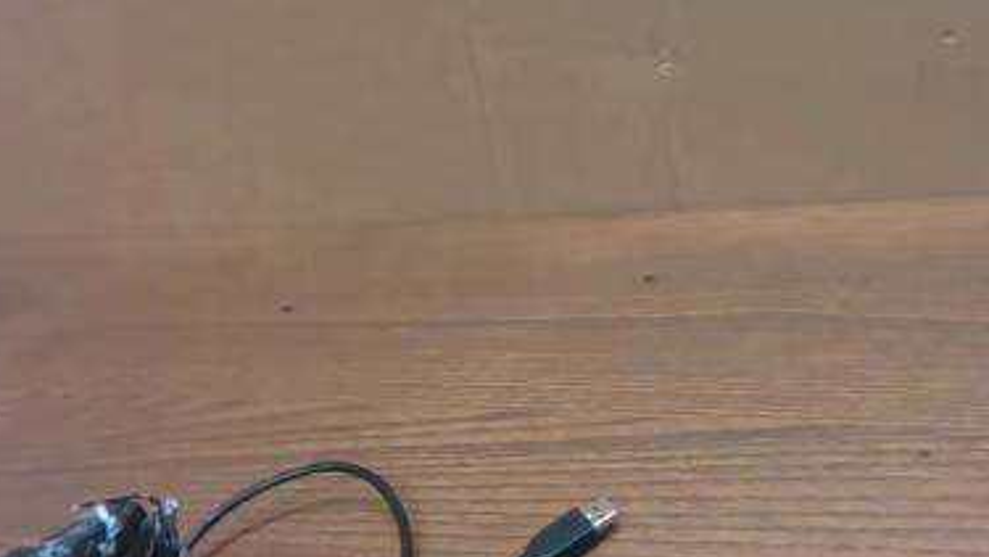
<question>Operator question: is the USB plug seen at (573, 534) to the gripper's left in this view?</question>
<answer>Yes</answer>
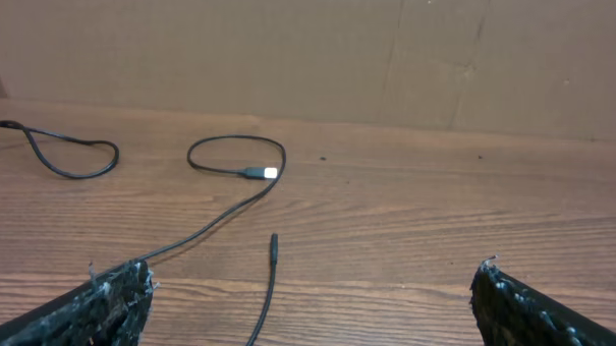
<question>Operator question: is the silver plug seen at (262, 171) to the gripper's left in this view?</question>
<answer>Yes</answer>
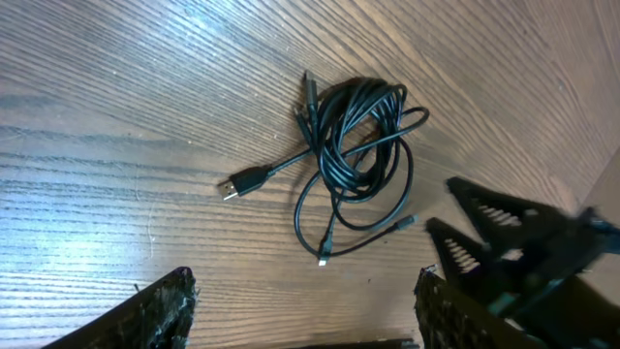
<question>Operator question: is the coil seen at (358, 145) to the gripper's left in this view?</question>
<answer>No</answer>
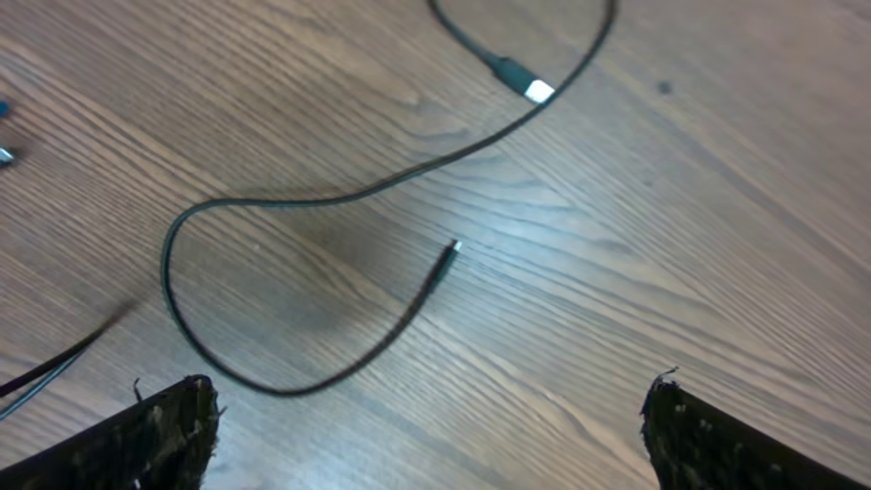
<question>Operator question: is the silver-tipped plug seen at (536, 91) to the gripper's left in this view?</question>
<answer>No</answer>
